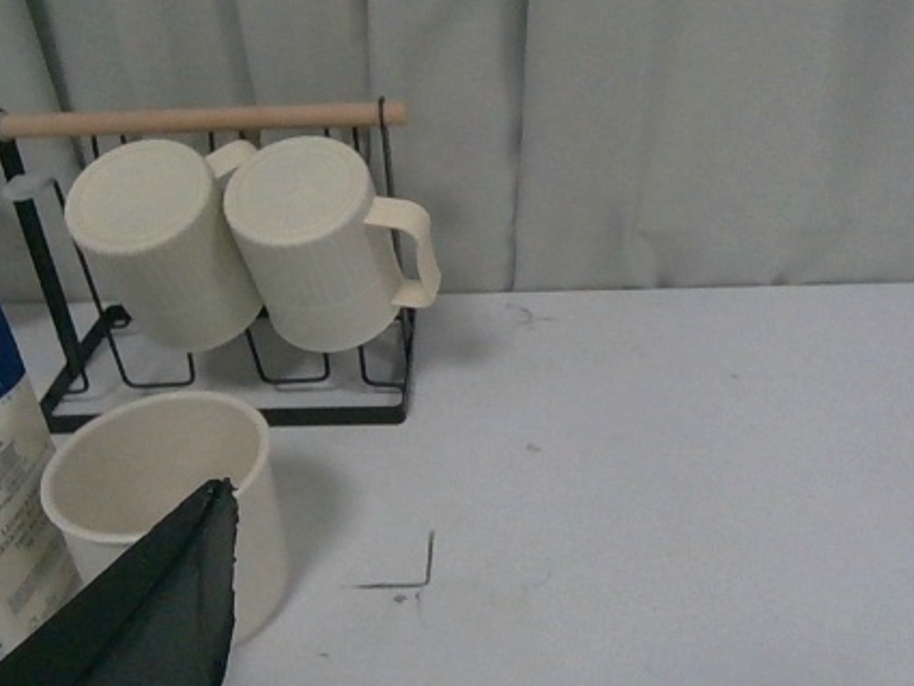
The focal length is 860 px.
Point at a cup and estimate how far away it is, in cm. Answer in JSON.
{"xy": [310, 222], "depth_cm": 42.1}
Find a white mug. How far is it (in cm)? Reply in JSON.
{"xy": [143, 211], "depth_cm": 42.4}
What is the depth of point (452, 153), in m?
0.568
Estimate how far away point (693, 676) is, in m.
0.370
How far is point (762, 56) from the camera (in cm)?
53.4
